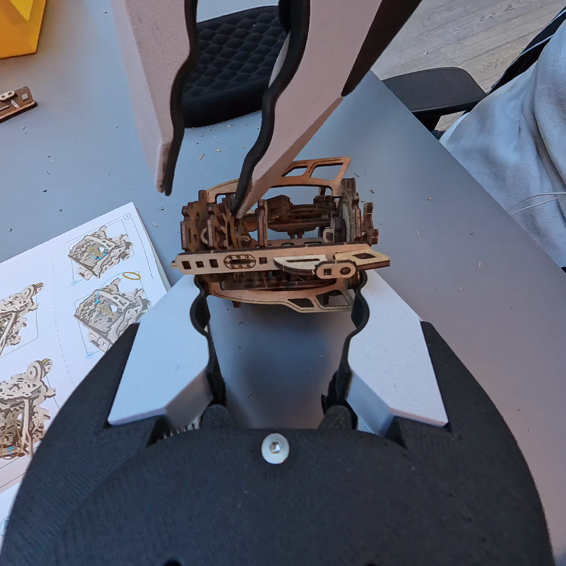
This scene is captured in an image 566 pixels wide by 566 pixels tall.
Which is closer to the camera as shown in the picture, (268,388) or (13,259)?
(268,388)

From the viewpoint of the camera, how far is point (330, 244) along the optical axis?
3.80 inches

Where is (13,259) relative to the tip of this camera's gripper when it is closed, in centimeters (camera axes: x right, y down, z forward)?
(-20.9, -0.4, 3.2)

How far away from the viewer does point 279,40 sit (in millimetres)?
235

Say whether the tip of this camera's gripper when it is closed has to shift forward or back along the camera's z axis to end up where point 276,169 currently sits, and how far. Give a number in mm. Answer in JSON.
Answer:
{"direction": "back", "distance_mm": 51}

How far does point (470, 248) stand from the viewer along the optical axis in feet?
0.584

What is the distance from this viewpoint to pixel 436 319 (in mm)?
162

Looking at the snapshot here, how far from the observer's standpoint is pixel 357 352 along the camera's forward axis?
0.076 m

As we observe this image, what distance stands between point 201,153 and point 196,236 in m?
0.147

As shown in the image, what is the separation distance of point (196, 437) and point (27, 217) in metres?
0.258

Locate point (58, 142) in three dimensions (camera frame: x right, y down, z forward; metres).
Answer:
(-0.212, -0.133, 0.224)

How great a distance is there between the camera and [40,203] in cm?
20.2

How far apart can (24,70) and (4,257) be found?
0.234m

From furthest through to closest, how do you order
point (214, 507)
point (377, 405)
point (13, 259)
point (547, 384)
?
point (13, 259) → point (547, 384) → point (377, 405) → point (214, 507)

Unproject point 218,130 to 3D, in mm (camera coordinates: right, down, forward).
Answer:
(-61, -144, 224)

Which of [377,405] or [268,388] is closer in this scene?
[377,405]

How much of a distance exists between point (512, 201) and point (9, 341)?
404mm

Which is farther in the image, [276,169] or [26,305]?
[26,305]

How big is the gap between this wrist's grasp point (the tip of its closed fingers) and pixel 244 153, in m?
0.125

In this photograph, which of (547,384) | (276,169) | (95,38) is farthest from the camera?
(95,38)

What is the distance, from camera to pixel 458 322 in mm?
161

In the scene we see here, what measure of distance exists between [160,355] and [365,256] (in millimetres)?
81

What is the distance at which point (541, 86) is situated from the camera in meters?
0.191

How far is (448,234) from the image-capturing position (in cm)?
18.3

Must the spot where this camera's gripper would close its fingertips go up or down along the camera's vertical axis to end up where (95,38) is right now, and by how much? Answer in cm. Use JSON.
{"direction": "up", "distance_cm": 27.0}

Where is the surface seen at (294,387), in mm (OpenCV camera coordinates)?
(8, 66, 150)

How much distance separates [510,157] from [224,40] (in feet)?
0.974
